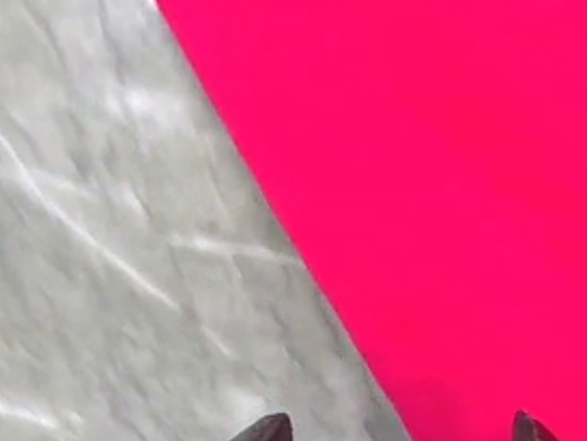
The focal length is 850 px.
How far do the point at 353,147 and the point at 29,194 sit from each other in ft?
0.233

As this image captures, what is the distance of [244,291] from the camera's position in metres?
0.189

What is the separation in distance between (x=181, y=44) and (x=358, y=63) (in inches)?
1.41

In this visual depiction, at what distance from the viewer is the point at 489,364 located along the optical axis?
0.575ft

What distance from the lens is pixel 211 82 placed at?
18.2cm

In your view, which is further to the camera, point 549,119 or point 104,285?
point 104,285

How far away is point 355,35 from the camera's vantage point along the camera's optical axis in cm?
17.5

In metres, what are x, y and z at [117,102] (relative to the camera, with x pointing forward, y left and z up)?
(0.189, 0.036, 0.024)

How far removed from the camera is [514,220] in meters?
0.175

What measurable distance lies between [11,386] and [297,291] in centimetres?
6.9

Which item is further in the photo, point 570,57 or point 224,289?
point 224,289

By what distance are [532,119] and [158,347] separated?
0.312ft

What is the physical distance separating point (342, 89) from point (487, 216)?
3.9 centimetres

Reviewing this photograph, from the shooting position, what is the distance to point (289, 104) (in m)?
0.179

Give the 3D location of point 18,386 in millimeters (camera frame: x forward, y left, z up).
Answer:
(199, 61, -38)

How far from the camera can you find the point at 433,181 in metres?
0.176

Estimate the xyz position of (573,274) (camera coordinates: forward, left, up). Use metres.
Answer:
(0.174, -0.059, -0.011)

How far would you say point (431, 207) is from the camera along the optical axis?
0.176 metres

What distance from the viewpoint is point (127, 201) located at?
0.191m

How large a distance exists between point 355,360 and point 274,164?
4.6 centimetres
